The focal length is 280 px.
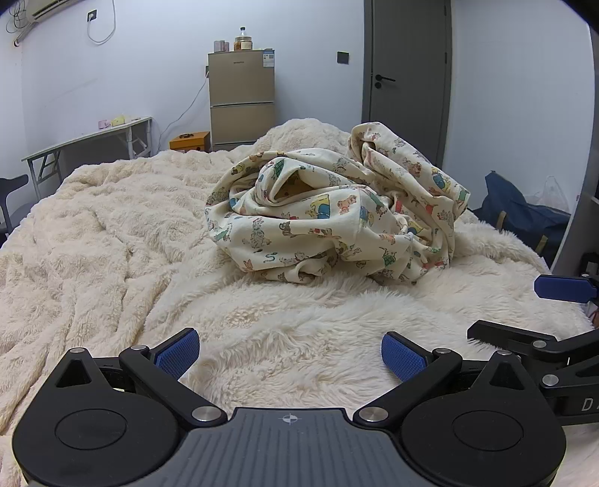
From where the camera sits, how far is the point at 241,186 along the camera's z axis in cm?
30.7

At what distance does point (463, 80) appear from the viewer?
4.956ft

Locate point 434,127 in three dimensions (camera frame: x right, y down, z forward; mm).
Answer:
(1212, -1130, 1891)

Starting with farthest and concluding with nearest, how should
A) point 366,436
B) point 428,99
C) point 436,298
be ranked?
point 428,99 > point 436,298 > point 366,436

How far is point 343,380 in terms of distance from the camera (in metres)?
0.138

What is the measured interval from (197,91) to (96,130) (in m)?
0.884

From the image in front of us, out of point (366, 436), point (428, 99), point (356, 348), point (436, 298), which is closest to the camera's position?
point (366, 436)

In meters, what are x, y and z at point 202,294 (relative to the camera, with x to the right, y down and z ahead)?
(-0.079, 0.028, 0.247)

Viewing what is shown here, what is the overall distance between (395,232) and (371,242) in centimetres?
5.1

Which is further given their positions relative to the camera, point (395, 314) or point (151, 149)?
point (151, 149)

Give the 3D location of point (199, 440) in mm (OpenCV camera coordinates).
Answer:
(-21, 43, 55)

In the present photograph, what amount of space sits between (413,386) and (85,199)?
0.956 m

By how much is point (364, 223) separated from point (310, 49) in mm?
2055

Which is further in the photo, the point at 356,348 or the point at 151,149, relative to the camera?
the point at 151,149

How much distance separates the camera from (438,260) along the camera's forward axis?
0.852 ft

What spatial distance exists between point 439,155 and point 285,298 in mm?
2437

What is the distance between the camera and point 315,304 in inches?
7.68

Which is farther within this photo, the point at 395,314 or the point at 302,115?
the point at 302,115

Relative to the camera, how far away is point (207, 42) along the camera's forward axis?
1.457 m

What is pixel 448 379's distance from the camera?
0.081 meters

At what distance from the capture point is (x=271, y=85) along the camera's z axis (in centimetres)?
142.8

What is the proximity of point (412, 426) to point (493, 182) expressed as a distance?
152.2 centimetres

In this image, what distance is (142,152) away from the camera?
1701 mm
